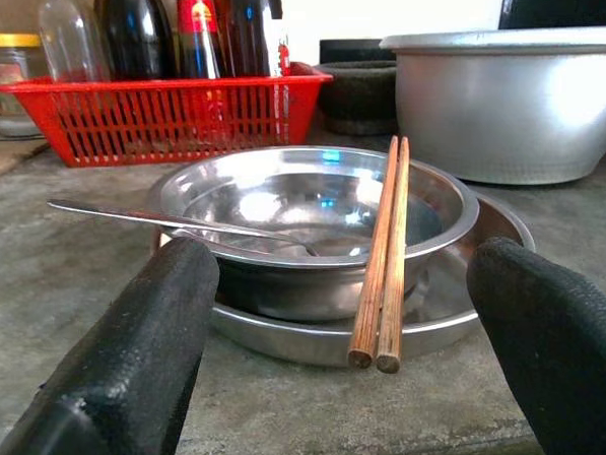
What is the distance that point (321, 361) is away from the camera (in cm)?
15.3

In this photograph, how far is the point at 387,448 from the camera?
0.441 feet

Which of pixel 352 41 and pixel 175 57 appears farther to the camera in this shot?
pixel 352 41

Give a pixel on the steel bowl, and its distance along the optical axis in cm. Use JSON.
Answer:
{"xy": [317, 209], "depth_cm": 25.4}

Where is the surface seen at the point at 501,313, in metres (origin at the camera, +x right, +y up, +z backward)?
(0.041, -0.018, -0.085)

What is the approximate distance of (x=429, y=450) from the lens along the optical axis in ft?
0.442

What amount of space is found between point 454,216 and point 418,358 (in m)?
0.067

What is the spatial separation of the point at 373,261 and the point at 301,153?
14.7 cm

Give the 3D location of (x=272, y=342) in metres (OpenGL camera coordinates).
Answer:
(-0.011, -0.042, -0.150)

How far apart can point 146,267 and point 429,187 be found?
175 mm

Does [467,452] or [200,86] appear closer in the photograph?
[467,452]

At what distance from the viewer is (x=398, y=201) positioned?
0.558 feet

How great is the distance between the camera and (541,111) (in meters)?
0.306

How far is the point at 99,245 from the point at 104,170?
0.581 feet

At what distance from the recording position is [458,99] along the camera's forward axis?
32.7 cm

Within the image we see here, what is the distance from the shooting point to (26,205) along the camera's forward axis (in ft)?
1.080

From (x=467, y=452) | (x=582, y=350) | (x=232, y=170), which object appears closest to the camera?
(x=582, y=350)

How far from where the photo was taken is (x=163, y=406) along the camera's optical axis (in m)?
0.064
